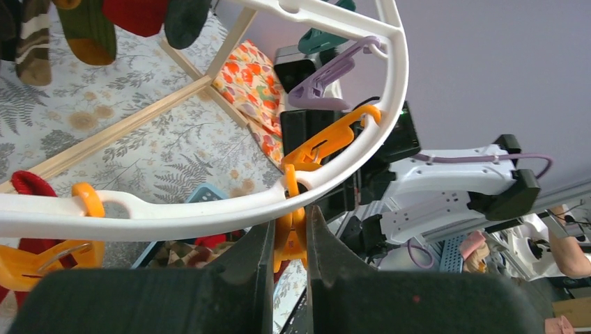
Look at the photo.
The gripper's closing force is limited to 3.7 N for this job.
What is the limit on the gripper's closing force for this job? The gripper's closing force is limited to 3.7 N.
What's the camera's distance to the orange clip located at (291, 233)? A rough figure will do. 129 mm
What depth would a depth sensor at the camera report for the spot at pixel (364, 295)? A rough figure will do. 32 mm
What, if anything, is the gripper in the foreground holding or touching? The gripper's dark fingers are at an orange clip attached to the white rack.
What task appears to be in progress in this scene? Hanging socks on a drying rack
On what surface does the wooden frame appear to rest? A leaf-patterned cloth
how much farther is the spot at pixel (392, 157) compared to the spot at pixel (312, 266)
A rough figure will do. 272 mm
